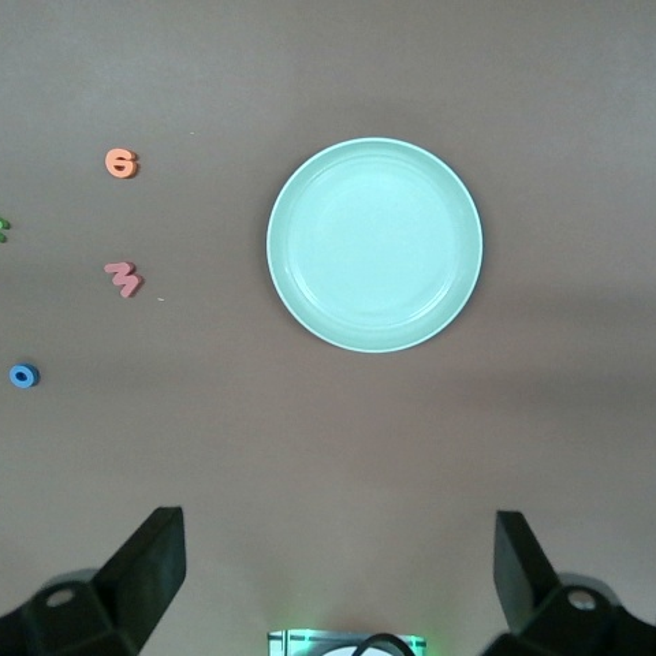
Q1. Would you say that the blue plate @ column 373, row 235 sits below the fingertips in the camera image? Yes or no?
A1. no

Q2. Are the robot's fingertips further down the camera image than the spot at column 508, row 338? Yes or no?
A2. yes

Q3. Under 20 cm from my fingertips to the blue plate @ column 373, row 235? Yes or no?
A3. no

